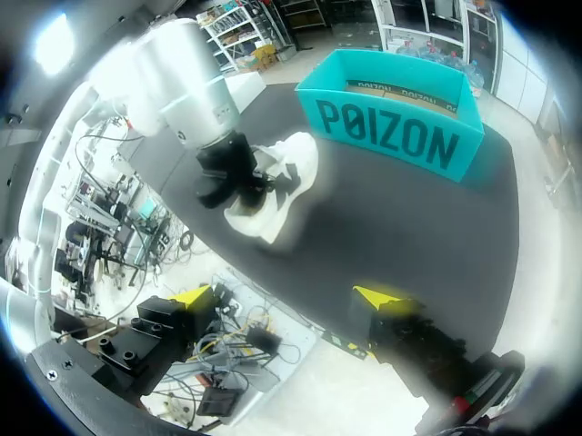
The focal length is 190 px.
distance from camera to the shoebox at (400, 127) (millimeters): 291
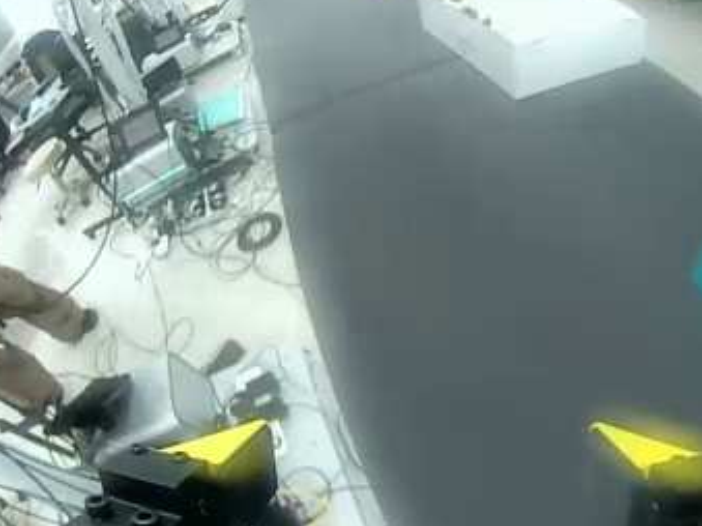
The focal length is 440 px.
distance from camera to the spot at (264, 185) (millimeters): 1940
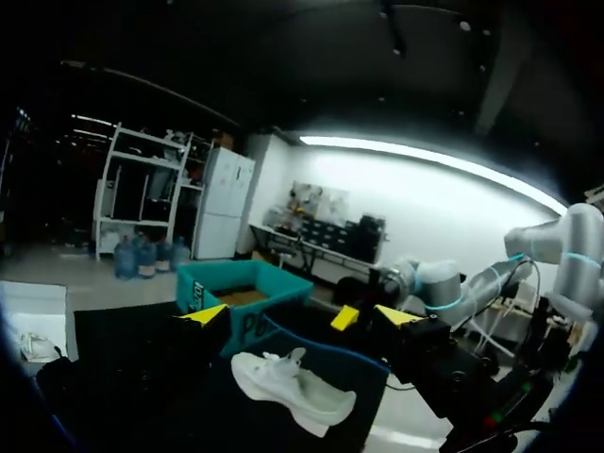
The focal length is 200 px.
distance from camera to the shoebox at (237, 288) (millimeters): 797
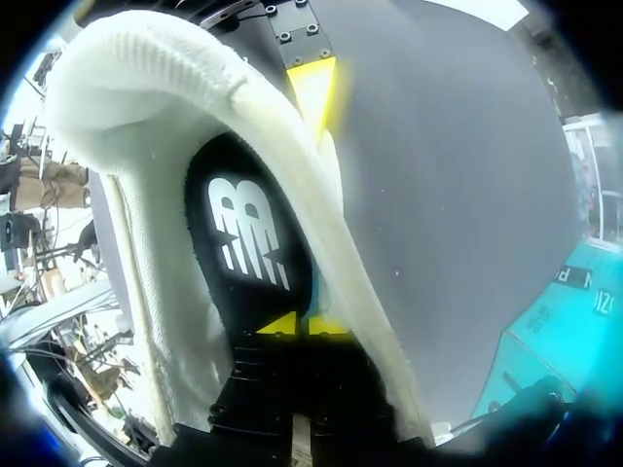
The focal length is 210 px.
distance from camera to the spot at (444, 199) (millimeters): 114
